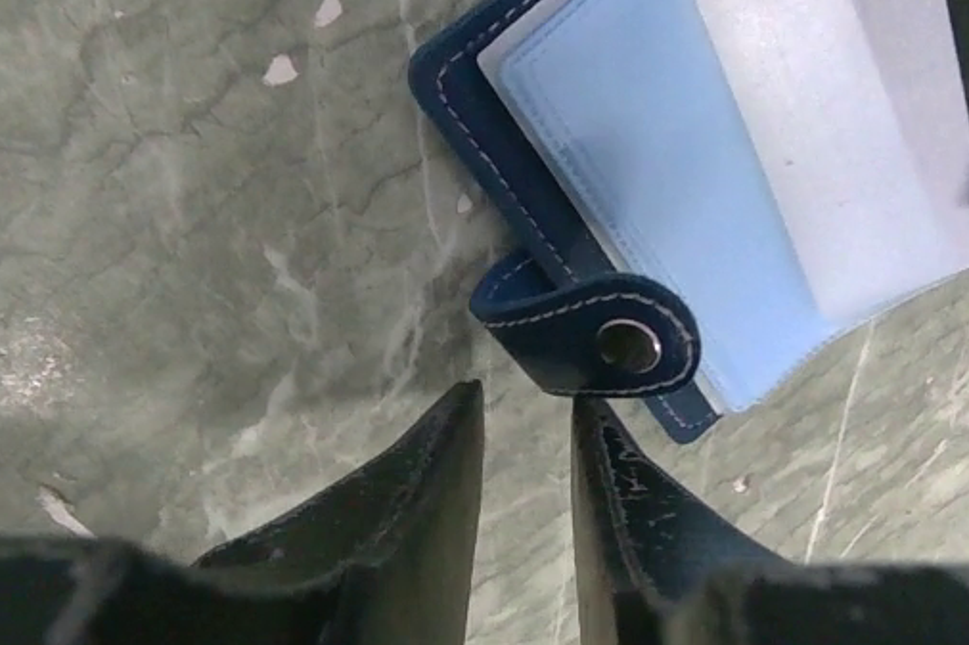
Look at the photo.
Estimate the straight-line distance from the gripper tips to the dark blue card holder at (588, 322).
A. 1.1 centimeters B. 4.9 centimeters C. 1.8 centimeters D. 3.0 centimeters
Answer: D
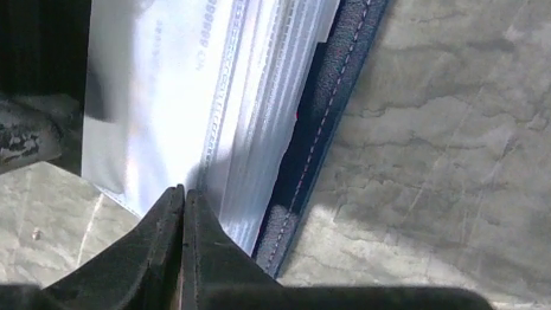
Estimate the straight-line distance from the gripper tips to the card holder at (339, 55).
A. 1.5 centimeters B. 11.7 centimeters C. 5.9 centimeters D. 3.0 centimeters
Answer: C
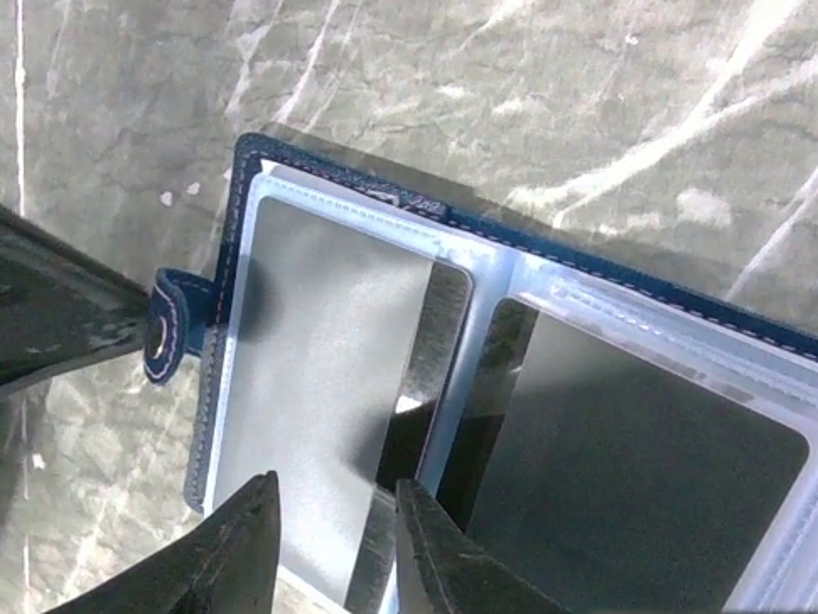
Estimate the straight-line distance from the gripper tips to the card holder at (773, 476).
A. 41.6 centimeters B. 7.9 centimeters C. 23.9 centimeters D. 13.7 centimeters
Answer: B
